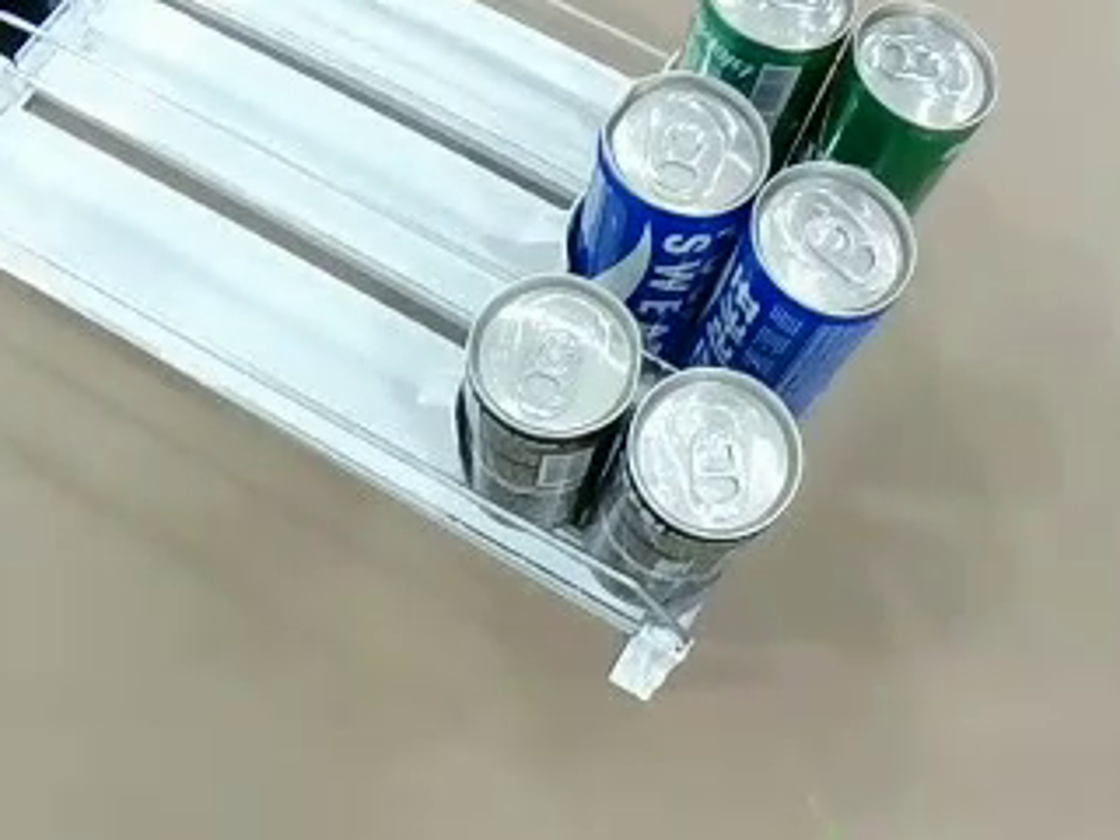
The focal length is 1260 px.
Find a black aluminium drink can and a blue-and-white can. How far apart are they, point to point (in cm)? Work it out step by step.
Black aluminium drink can: pixel (554, 355), depth: about 36.5 cm
Blue-and-white can: pixel (663, 215), depth: about 36.3 cm
Offset in the image plane: about 5.4 cm
Depth offset = 36.5 - 36.3 = 0.2 cm
Straight-line distance = sqrt(offset in the image plane^2 + depth offset^2) = sqrt(5.4^2 + 0.2^2) = 5.4 cm
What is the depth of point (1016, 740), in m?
0.46
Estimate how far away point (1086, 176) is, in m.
0.53
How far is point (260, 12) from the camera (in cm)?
53.4
